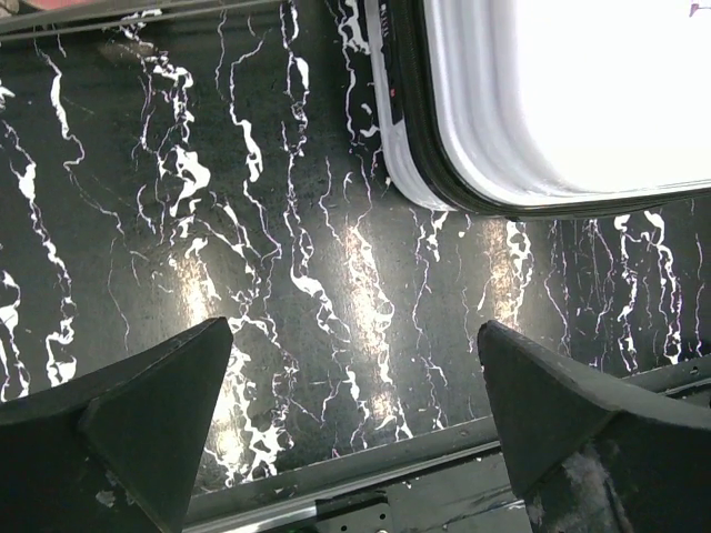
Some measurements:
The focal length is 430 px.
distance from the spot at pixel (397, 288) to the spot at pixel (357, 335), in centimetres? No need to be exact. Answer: Approximately 6 centimetres.
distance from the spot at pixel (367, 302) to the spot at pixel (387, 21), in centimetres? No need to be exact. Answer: Approximately 23 centimetres.
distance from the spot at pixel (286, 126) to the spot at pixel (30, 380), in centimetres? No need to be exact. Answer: Approximately 30 centimetres.
